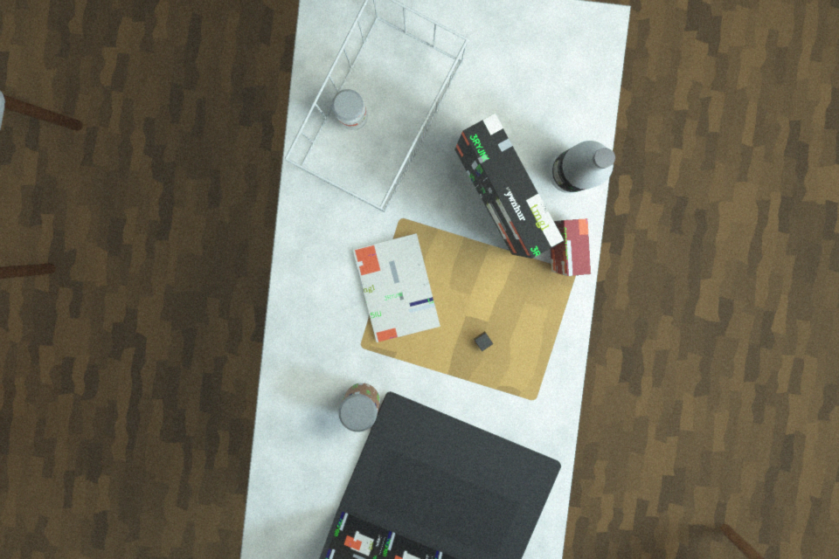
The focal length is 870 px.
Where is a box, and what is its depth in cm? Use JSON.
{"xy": [506, 189], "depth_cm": 131.1}
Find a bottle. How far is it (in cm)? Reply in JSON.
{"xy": [581, 167], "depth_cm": 136.9}
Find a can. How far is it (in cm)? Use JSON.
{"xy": [359, 407], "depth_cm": 149.0}
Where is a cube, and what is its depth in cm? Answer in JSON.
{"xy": [483, 341], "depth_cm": 158.1}
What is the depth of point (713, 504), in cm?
231.7
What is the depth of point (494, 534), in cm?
161.2
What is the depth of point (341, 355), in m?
1.608
